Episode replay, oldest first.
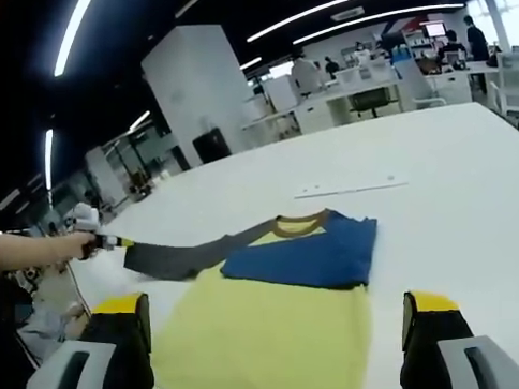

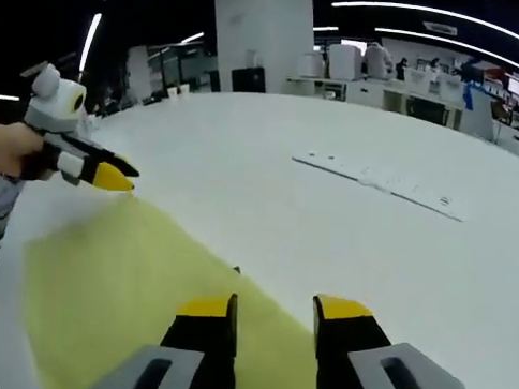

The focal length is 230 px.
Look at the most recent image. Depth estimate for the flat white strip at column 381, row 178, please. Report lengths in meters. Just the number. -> 0.306
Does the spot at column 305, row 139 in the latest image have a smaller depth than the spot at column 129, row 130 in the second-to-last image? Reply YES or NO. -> YES
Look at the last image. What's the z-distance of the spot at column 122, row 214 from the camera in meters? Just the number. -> 0.268
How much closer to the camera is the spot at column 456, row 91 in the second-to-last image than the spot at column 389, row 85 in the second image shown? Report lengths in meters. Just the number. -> 0.490
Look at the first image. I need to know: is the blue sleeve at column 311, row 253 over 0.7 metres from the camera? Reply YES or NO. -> NO
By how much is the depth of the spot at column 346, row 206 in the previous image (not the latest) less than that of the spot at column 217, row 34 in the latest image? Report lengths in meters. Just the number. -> 2.297
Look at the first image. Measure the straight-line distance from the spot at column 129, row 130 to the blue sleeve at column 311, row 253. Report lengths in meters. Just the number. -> 5.774
